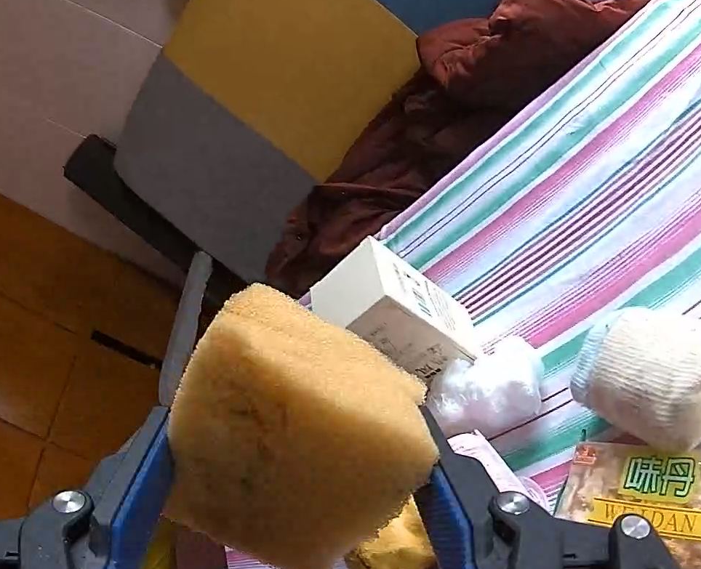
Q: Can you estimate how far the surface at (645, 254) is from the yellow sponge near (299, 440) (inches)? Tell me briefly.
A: 8.5 in
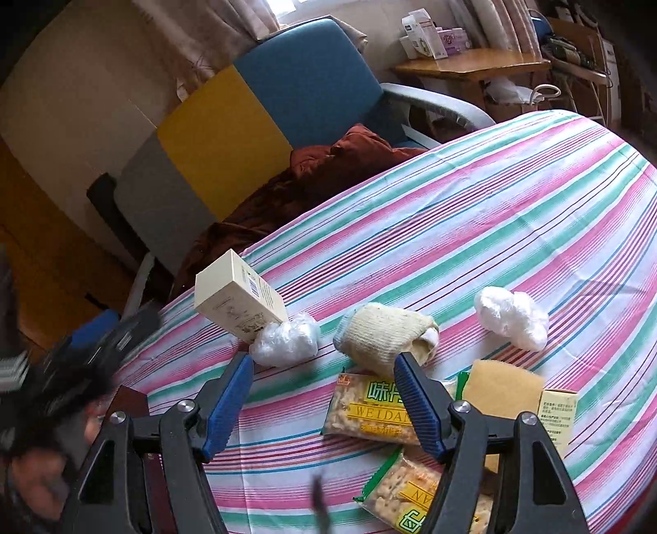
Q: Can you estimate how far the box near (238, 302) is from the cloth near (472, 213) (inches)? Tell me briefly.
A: 10.4 in
